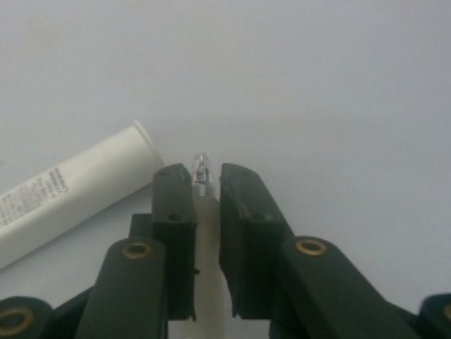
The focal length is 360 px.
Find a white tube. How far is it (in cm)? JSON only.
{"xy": [48, 198], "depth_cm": 13.2}
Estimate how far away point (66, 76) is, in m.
0.20
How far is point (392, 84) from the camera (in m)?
0.17
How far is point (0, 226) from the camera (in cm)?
12.9
